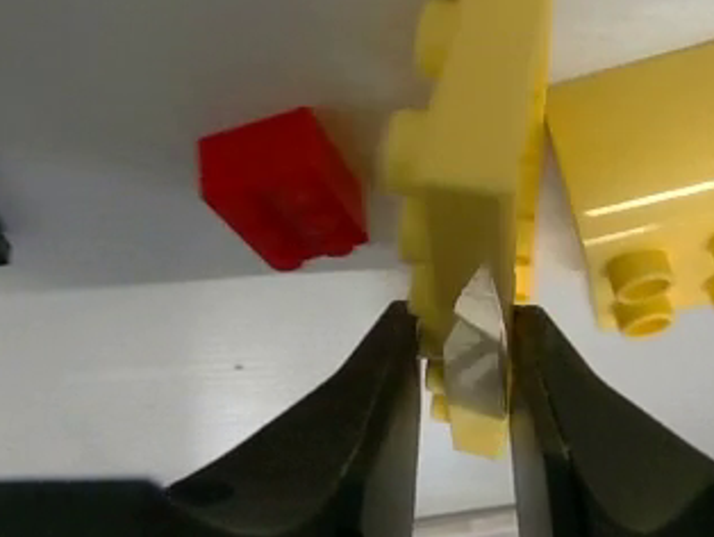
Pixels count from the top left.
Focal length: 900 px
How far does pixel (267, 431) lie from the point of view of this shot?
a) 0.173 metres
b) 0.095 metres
b) 0.095 metres
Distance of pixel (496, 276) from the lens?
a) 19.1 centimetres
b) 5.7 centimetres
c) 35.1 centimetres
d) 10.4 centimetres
d) 10.4 centimetres
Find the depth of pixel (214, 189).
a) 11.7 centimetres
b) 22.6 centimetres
a) 11.7 centimetres
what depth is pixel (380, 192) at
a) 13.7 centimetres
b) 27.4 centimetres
a) 13.7 centimetres
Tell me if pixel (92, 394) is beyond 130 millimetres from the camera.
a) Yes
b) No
a) Yes
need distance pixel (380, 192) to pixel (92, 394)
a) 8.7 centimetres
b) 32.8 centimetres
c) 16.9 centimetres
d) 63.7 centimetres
a) 8.7 centimetres
